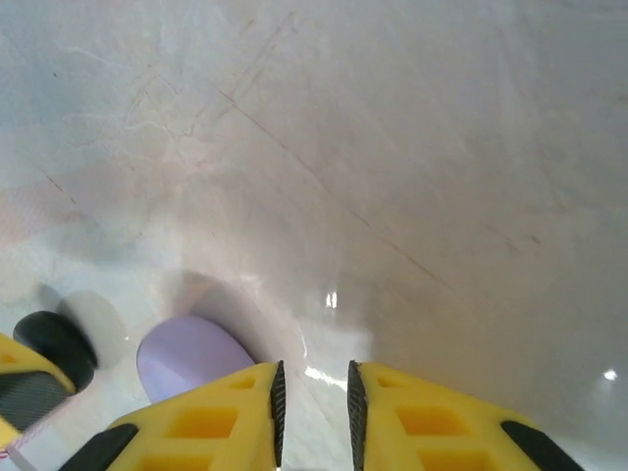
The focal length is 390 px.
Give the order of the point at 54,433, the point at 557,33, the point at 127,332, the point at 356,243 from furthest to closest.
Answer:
1. the point at 54,433
2. the point at 127,332
3. the point at 356,243
4. the point at 557,33

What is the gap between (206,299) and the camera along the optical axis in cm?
12.3

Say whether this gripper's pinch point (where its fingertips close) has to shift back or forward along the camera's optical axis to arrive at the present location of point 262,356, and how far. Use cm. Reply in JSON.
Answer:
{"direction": "forward", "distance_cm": 2.7}

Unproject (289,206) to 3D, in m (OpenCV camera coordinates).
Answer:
(-0.004, -0.007, 0.088)

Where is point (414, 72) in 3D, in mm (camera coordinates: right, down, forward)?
(17, -27, 62)

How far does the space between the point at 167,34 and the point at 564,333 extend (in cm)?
10.1

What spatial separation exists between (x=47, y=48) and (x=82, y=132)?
25 millimetres

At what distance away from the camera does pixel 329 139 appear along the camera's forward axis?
0.249ft

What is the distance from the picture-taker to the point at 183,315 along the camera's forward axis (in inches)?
5.33

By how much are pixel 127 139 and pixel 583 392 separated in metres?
0.124

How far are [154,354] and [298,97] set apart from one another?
0.285 feet

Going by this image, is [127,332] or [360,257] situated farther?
[127,332]

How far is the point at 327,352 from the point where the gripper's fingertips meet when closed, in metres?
0.011

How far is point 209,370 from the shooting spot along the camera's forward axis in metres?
0.110

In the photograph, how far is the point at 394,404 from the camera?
6.8 cm

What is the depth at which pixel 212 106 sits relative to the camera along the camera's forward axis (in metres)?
0.089

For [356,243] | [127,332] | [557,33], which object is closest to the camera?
[557,33]

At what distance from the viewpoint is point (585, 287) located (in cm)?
6.2

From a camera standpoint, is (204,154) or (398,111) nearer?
(398,111)

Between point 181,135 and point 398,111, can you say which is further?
point 181,135

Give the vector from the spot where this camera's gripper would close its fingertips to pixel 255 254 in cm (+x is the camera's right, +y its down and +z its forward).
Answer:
(-1.6, -3.0, 0.9)

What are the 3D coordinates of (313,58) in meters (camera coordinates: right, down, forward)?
(0.001, -0.033, 0.071)

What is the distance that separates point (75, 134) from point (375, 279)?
10.9 centimetres

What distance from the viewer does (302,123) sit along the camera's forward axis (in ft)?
0.254

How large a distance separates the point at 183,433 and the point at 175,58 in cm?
7.9

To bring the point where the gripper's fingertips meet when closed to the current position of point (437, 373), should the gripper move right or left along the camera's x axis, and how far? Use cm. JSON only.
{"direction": "right", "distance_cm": 2.7}

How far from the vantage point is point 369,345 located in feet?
0.306
